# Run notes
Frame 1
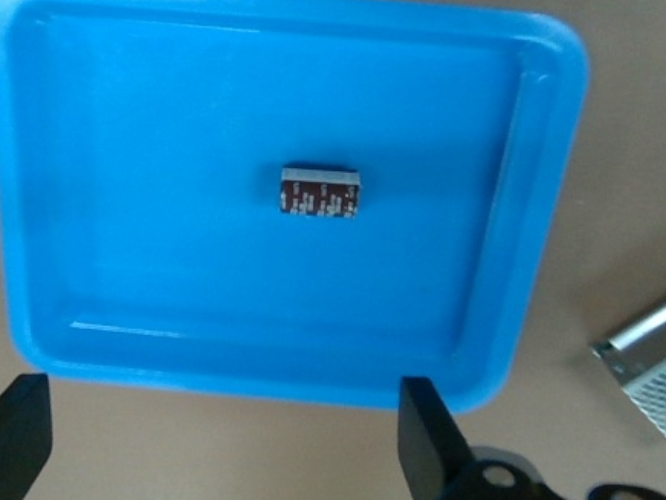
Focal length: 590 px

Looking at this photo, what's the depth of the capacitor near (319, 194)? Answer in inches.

About 13.7 in.

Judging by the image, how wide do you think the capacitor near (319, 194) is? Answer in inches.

I'd say 1.1 in.

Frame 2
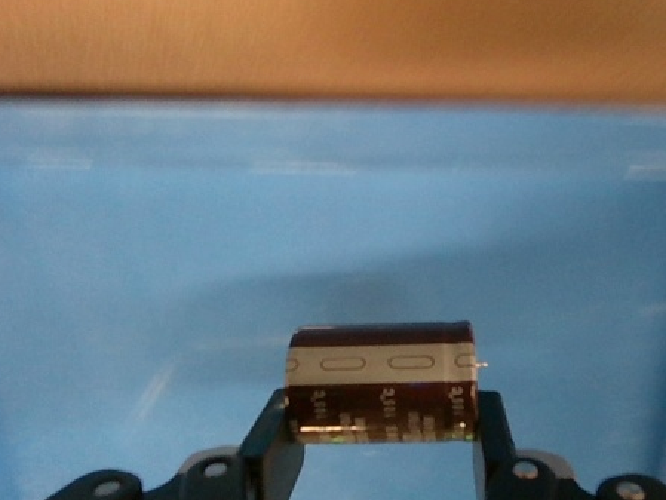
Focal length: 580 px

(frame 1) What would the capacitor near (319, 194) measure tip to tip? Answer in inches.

Looks like 1.9 in.

